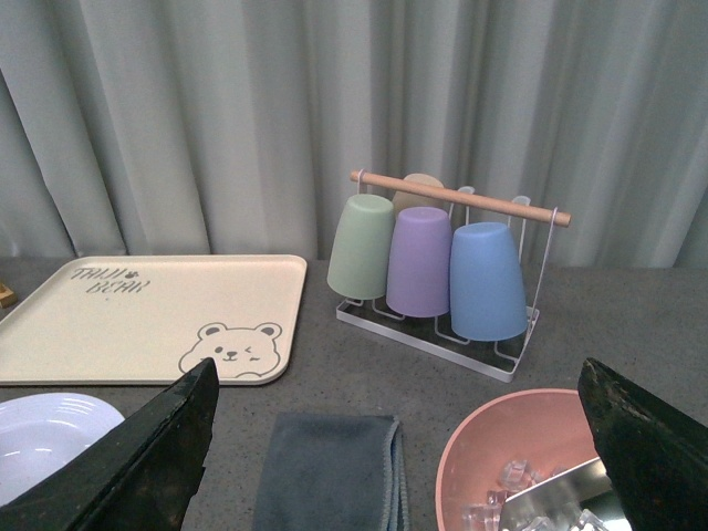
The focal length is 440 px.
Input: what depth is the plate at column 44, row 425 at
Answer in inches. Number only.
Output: 16.5
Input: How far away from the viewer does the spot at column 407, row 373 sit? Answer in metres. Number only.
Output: 0.490
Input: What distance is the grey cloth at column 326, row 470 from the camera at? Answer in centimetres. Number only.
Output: 37.4
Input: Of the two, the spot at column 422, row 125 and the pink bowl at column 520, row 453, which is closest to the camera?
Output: pink bowl at column 520, row 453
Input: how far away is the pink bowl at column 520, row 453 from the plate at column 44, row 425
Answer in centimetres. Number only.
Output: 43.3
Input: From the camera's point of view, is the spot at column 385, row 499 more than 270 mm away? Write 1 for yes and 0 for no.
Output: 1
